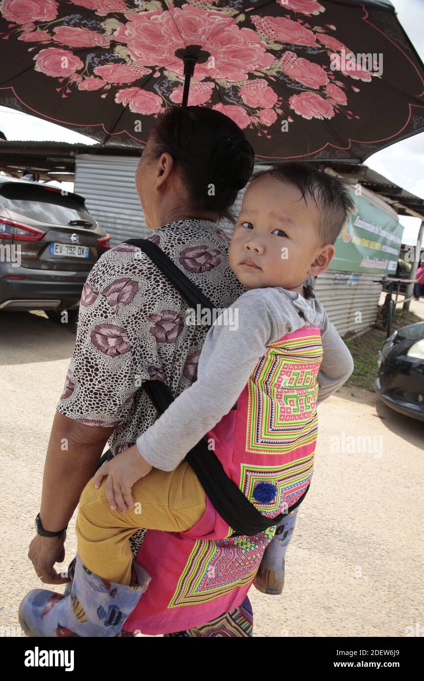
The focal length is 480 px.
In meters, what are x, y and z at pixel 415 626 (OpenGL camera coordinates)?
(1.06, -1.48, -2.52)

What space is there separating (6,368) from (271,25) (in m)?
4.76

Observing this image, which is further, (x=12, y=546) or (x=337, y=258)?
(x=337, y=258)

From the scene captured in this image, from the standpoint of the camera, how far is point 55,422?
1297mm

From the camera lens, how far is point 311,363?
1255 millimetres

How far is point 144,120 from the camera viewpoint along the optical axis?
7.95 feet

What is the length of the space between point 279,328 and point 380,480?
3.55 meters

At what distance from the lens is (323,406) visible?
19.6ft

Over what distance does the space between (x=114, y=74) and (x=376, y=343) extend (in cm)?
976

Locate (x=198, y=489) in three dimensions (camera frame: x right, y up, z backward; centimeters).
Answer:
(-3, -35, -113)

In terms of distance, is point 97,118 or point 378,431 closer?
point 97,118

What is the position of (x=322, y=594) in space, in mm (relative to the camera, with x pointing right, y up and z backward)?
(608, -1395, -2666)

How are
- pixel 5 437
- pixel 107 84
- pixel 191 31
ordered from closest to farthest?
pixel 191 31 < pixel 107 84 < pixel 5 437

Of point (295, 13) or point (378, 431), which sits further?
point (378, 431)

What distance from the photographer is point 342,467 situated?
14.1 ft

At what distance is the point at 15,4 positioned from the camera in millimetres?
1548

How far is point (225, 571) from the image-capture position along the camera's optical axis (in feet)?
4.28

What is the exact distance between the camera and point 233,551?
1296 millimetres

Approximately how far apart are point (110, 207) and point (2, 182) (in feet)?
17.4

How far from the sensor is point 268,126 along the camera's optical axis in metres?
2.27

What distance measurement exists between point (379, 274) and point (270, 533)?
11774mm

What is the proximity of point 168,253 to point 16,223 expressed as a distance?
16.8ft

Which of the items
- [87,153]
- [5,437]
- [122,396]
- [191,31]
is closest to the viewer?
[122,396]
